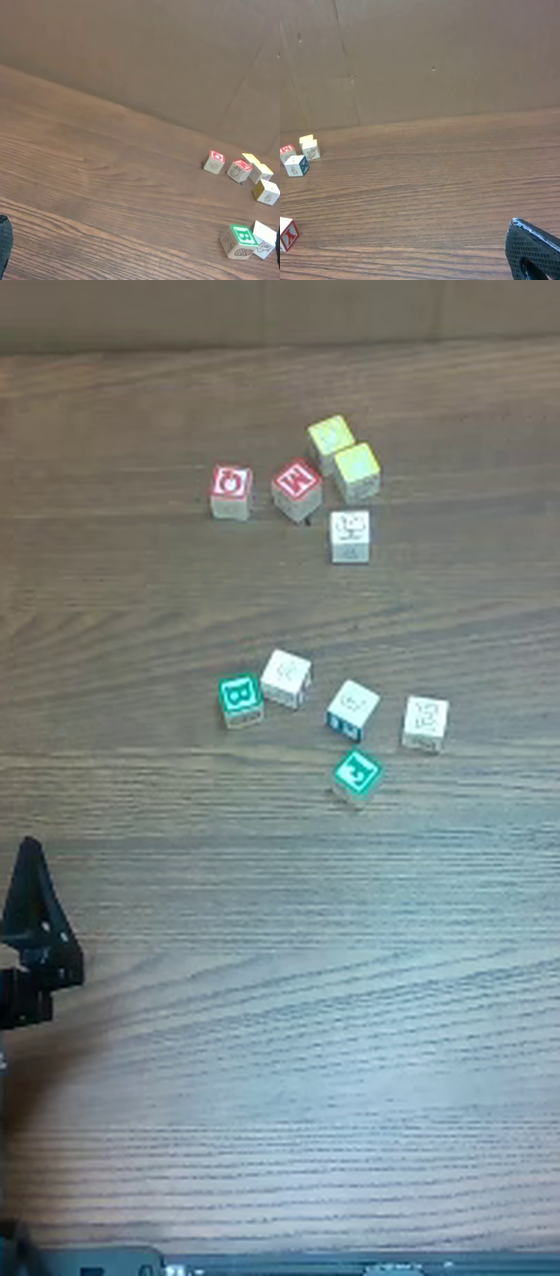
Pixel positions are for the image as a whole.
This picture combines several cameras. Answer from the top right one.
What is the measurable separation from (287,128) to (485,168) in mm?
519

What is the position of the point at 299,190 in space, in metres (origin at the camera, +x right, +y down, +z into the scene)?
(-0.209, 0.089, 0.413)

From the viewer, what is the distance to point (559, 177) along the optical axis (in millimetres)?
397

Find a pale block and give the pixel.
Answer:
(281, 232)

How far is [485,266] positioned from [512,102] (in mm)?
427

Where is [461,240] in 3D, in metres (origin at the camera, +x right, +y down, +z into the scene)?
(0.047, 0.119, 0.307)

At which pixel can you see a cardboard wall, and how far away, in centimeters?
(447, 53), 56.1 centimeters

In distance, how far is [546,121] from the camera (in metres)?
0.56

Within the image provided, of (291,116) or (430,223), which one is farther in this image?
(291,116)

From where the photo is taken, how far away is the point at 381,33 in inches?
21.18

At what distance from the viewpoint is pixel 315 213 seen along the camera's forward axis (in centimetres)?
36.2

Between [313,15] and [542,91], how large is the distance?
0.53 m

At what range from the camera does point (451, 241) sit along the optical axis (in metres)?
0.31

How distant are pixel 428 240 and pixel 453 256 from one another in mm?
35

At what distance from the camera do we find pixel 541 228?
1.041 feet

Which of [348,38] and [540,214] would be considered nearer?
[540,214]

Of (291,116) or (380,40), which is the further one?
(291,116)

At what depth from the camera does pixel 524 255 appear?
0.09 meters

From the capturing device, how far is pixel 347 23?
0.53 metres
